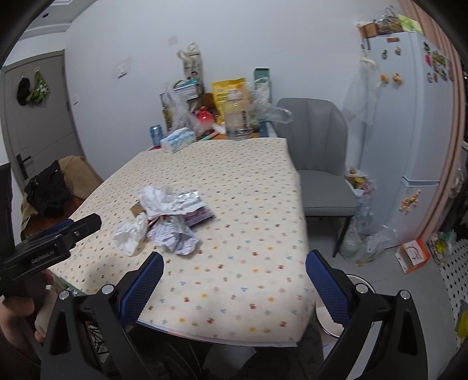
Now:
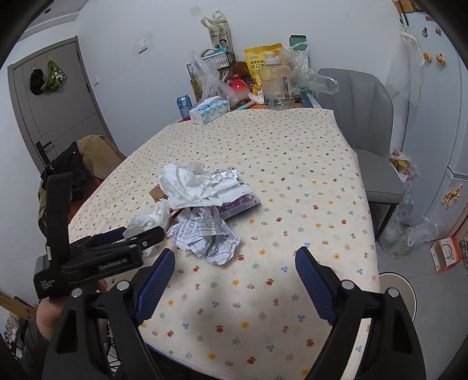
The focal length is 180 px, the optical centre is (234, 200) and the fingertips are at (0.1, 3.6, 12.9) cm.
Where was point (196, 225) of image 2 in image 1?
[168, 228]
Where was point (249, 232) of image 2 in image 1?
[206, 235]
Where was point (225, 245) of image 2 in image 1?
[188, 242]
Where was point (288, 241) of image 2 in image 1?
[233, 239]
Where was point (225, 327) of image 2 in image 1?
[190, 298]
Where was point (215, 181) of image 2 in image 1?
[181, 200]
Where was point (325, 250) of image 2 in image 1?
[261, 245]
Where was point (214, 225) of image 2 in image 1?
[180, 228]
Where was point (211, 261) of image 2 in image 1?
[178, 253]
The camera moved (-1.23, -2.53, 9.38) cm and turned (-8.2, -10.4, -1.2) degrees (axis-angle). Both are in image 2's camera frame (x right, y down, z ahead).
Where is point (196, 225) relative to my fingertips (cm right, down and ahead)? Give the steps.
Match in image 1: (168, 228)
Lens distortion: too large to triangulate
Depth ≈ 19.9 cm
Right of the camera ≈ -4.3 cm
Down from the camera ≈ 2.9 cm
Offset = (right, down, depth) - fingertips = (-4.3, 2.9, 19.9) - (0.1, 3.6, 12.9) = (-4.4, -0.7, 7.0) cm
Between the fingers? no
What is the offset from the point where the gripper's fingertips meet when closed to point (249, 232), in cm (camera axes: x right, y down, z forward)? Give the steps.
Match in image 1: (206, 235)
Lens distortion: small
Without the rotation = (206, 235) rotated by (8.2, 10.4, 1.2) degrees = (239, 208)
Parallax in y = 208 - 232 = -24 px
Pixels from centre = 208 - 200 = 8 px
Depth = (focal length * move down - pixels from centre * move ahead) / parallax = (180 * (-2.53) - 8 * 9.38) / (-24) = (-455.4 - 75.04) / (-24) = -530.44 / (-24) = 22.1 cm
Right of the camera ≈ 2.0 cm
Down from the camera ≈ 4.0 cm
Offset = (right, down, depth) - fingertips = (2.0, 4.0, 22.1) - (0.1, 3.6, 12.9) = (1.9, 0.4, 9.2) cm
Between the fingers? no
